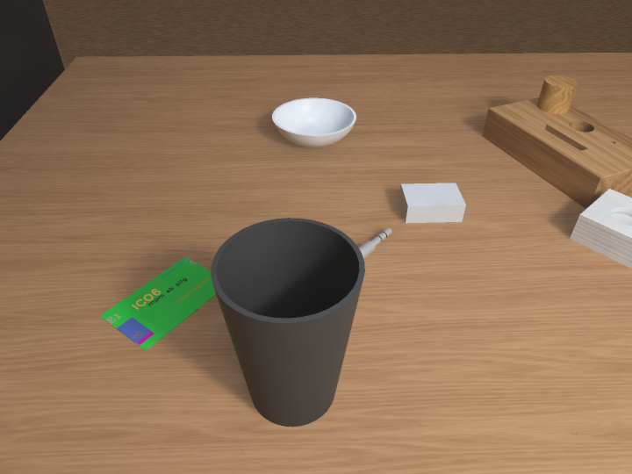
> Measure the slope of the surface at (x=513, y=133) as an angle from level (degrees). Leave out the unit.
90
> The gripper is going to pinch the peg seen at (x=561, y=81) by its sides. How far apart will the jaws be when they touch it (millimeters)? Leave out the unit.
35
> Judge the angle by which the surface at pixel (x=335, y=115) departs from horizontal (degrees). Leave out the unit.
53
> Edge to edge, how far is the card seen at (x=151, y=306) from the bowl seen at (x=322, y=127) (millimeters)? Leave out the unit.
196
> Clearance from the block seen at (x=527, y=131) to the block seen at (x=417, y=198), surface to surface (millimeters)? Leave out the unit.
112
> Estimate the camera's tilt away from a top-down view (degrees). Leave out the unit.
50
